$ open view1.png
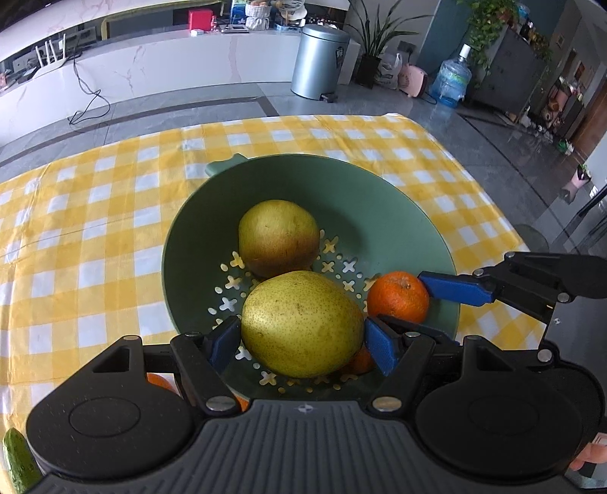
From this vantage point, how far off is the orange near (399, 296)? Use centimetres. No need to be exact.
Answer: ~17 cm.
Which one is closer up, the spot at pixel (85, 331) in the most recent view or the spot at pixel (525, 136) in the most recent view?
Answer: The spot at pixel (85, 331) in the most recent view.
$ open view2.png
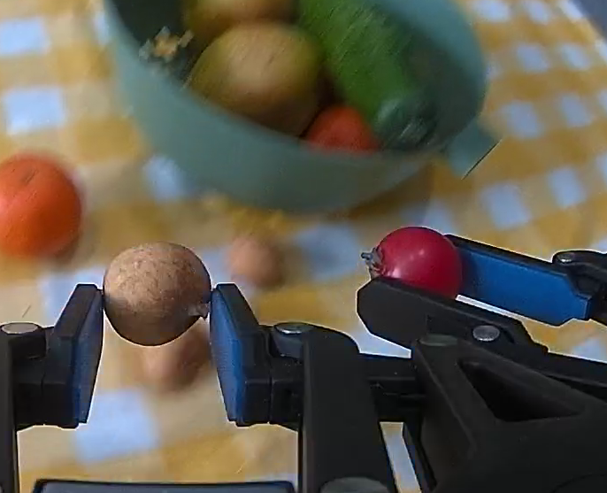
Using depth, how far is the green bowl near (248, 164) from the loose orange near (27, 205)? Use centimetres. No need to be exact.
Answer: ~9 cm.
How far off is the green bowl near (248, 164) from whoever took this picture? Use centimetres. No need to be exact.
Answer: ~26 cm.
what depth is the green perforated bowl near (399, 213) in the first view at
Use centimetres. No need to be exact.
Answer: ~23 cm.
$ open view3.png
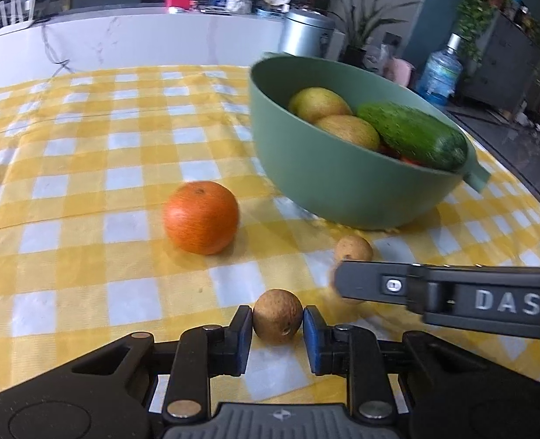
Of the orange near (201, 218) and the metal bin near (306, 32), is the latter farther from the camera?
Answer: Yes.
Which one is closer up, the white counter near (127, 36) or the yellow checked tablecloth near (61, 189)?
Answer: The yellow checked tablecloth.
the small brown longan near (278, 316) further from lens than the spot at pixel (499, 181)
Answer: No.
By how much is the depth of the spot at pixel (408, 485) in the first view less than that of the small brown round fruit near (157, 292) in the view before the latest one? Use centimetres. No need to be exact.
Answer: 11 cm.
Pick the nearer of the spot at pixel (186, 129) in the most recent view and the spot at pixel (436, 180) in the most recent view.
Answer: The spot at pixel (436, 180) in the most recent view.
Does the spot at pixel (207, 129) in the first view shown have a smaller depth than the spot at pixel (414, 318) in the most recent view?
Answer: No.
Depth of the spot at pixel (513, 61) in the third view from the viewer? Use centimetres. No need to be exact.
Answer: ~217 cm.
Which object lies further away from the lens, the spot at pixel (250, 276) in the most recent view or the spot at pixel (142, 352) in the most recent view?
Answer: The spot at pixel (250, 276) in the most recent view.
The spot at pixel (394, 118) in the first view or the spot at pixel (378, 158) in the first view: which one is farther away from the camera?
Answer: The spot at pixel (394, 118) in the first view.
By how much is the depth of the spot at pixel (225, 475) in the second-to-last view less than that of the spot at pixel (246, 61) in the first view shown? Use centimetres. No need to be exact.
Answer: 100 cm.
